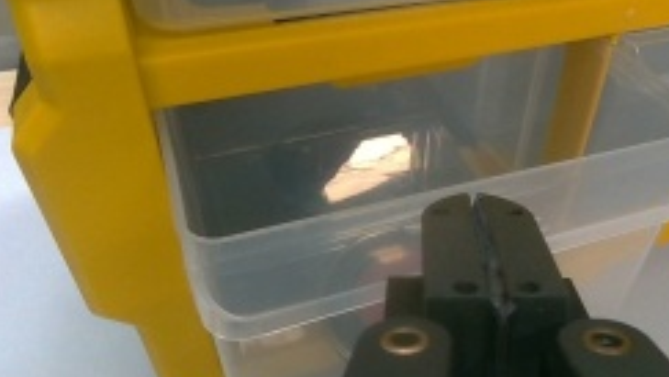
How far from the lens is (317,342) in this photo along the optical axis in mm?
114

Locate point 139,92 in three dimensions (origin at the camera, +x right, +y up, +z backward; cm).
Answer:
(-3.6, 1.8, -11.7)

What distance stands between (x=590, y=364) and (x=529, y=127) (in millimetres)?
132

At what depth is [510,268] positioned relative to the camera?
82mm

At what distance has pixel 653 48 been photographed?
0.159 meters

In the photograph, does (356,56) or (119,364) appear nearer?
(356,56)

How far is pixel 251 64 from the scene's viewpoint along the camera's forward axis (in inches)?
4.99

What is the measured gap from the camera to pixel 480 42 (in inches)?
5.55

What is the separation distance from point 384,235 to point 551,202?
3.9 centimetres

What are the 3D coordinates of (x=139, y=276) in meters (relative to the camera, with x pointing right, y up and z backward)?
(-0.044, -0.020, -0.142)

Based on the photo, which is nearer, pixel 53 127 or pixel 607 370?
pixel 607 370

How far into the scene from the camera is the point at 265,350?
10.9 cm

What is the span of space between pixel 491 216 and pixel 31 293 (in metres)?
0.196

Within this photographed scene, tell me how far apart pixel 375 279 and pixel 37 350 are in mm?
162

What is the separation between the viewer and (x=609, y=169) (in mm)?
114

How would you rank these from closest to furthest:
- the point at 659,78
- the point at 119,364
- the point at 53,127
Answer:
1. the point at 53,127
2. the point at 659,78
3. the point at 119,364

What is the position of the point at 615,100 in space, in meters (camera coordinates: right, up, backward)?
(0.079, 0.025, -0.160)

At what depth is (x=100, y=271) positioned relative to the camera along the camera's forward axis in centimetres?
13.8

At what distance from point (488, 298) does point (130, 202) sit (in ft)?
0.268

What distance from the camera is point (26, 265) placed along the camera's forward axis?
0.244 metres

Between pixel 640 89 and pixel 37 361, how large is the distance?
207 mm

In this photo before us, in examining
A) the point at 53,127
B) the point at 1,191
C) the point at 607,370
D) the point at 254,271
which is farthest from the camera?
the point at 1,191

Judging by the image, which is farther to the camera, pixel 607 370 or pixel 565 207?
pixel 565 207
